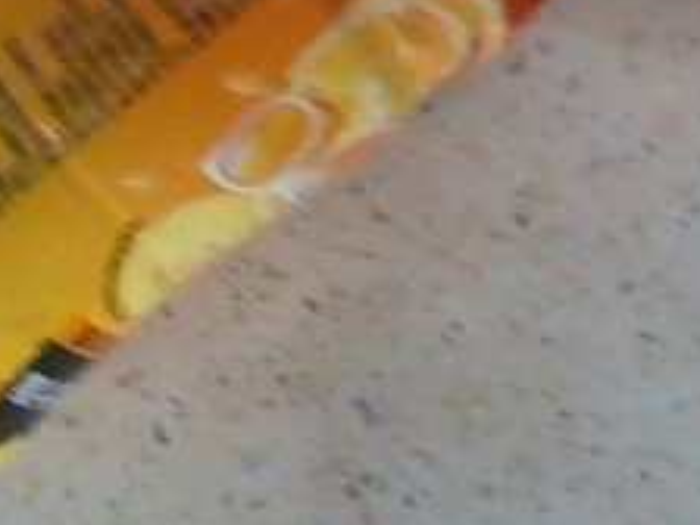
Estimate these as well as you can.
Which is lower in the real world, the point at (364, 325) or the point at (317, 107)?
The point at (364, 325) is lower.
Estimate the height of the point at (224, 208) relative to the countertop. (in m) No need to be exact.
Its height is 0.05 meters.
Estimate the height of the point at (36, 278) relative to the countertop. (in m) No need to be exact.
It's 0.06 meters up.
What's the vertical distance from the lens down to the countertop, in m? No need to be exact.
The camera is at 0.22 meters.
